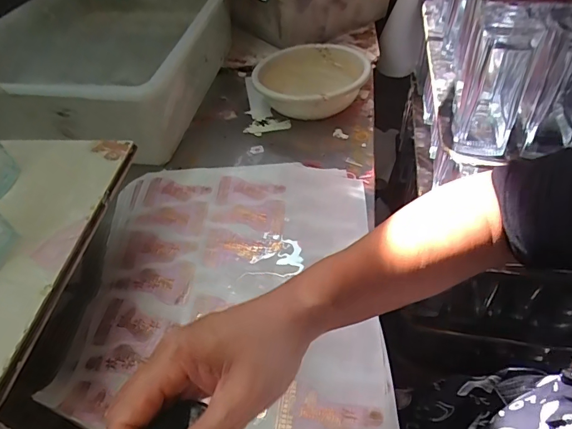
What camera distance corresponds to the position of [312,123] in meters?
0.72

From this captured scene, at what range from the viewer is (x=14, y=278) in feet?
1.20

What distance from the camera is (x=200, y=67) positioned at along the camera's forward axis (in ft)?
2.37

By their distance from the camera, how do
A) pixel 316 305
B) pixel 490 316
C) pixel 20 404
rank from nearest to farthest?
pixel 316 305 < pixel 20 404 < pixel 490 316

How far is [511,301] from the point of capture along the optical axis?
712 millimetres

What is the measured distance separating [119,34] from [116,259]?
49.4 centimetres

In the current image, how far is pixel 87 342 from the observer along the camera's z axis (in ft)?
1.55

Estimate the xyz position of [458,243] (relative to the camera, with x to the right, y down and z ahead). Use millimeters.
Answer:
(128, 22, 317)

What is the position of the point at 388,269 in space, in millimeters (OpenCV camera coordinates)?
(71, 38, 297)

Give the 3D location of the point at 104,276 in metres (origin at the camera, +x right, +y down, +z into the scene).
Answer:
(-0.224, 0.076, 0.529)

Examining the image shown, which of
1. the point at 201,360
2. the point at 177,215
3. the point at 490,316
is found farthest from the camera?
the point at 490,316

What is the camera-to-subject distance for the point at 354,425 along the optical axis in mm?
377

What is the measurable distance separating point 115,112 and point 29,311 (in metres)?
0.30

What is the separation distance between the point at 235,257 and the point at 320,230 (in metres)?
0.11

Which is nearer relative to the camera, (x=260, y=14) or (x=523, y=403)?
(x=523, y=403)

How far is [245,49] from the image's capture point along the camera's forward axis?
89.5cm

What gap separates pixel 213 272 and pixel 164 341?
0.29 metres

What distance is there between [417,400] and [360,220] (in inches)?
8.74

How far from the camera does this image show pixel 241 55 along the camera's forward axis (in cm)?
88.7

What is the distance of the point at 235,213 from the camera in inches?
22.50

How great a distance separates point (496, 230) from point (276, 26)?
655 millimetres

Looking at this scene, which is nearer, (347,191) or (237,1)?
(347,191)

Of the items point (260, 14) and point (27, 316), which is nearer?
point (27, 316)
